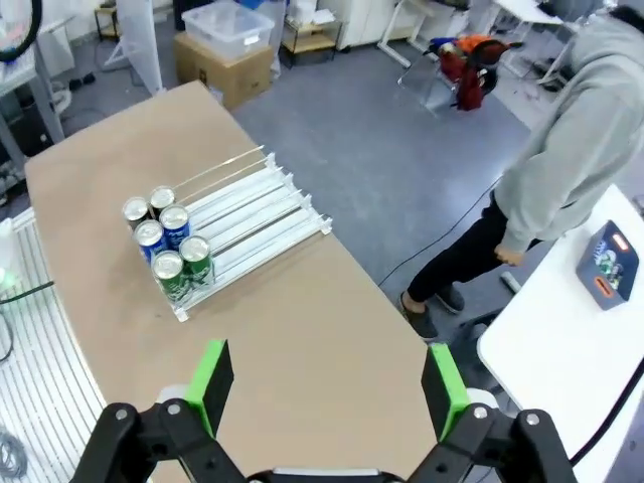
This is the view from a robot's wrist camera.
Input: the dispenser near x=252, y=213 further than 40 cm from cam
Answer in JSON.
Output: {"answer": true}
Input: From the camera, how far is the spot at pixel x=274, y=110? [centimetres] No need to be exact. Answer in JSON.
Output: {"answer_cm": 224}
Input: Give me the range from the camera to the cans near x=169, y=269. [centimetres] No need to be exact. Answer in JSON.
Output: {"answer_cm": 56}
